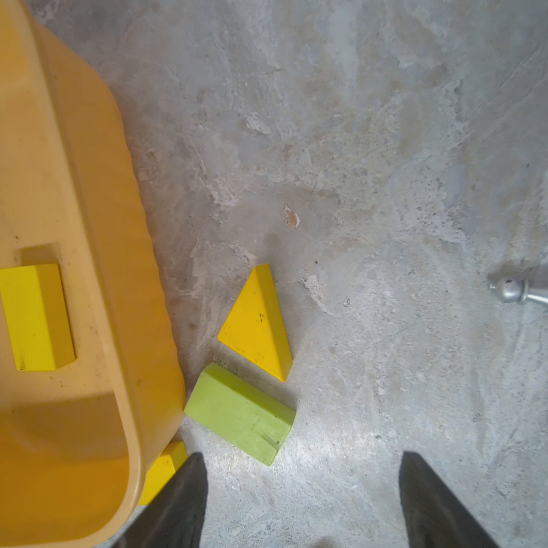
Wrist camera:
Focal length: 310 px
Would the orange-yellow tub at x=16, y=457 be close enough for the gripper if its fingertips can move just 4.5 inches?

no

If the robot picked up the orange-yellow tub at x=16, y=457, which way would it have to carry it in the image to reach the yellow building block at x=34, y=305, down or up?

up

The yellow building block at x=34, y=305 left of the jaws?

yes

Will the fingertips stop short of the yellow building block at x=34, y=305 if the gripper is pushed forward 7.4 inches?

no

